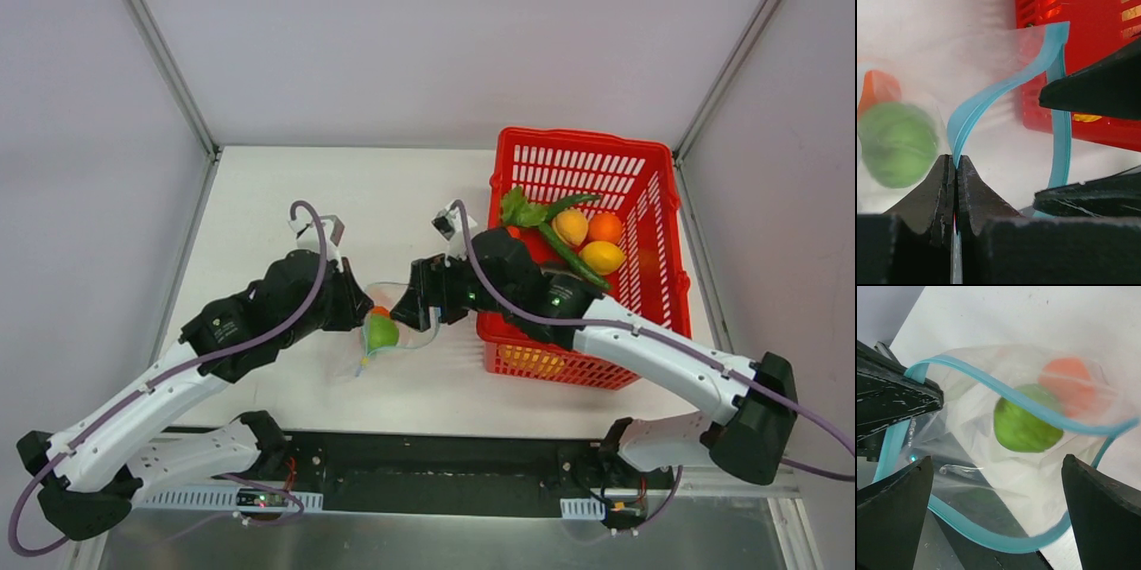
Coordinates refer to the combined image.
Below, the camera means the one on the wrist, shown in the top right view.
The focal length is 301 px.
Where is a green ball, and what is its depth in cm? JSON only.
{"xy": [897, 144], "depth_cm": 34.0}
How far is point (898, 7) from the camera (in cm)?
37.9
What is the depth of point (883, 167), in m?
0.340
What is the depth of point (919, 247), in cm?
4.3
